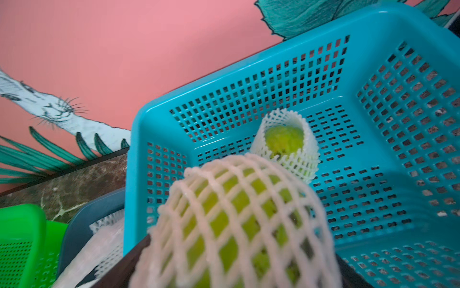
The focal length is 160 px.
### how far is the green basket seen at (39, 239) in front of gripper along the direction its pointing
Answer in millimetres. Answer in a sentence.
Depth-wise, along the approach, the green basket seen at (39, 239) lies in front of the fingers by 81 mm.

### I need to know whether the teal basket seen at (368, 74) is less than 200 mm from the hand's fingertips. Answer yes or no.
No.

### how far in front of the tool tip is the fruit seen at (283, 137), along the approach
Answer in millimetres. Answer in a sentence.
Depth-wise, along the approach, the fruit seen at (283, 137) lies in front of the fingers by 101 mm.

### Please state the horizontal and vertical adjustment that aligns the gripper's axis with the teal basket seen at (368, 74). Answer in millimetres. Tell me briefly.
Go 189 mm right and 74 mm up.

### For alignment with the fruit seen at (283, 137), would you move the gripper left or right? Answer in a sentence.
The lateral correction needed for the fruit seen at (283, 137) is to the right.

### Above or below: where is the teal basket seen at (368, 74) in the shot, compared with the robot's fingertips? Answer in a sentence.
The teal basket seen at (368, 74) appears above the robot's fingertips in the shot.

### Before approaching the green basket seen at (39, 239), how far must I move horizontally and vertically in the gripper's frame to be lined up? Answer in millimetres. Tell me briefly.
Shift 261 mm left and 115 mm down.

